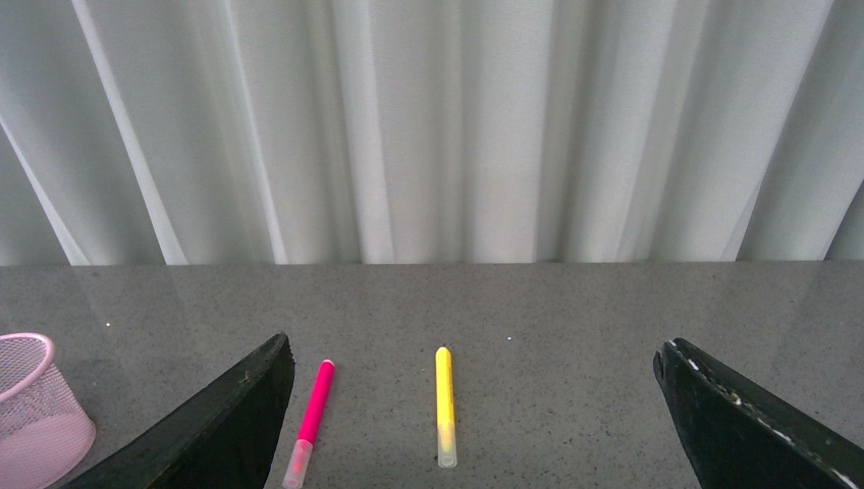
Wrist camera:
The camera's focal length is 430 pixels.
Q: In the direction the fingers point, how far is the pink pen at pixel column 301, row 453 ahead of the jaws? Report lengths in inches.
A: 5.7 inches from the fingertips.
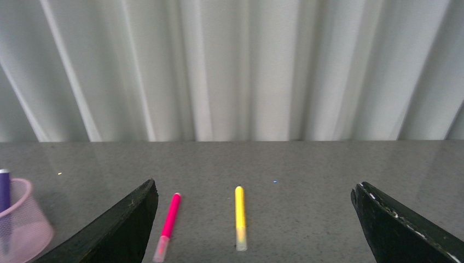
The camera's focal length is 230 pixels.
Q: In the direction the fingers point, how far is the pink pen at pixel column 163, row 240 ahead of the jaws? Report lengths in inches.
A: 5.9 inches from the fingertips.
